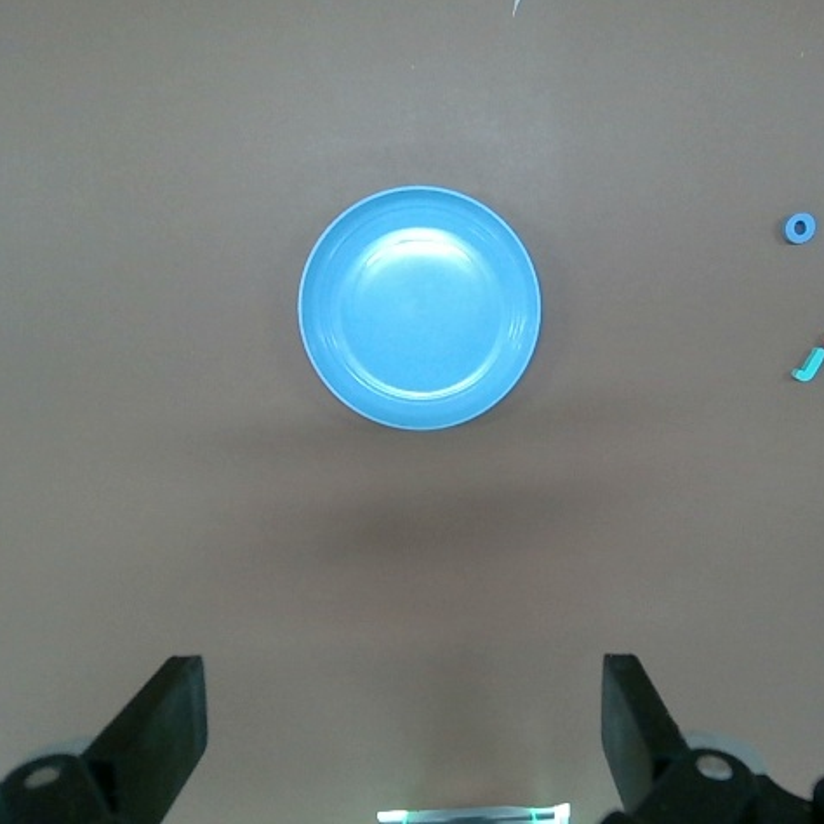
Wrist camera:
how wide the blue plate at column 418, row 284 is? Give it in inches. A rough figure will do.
8 inches

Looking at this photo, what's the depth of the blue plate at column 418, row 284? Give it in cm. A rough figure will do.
56 centimetres

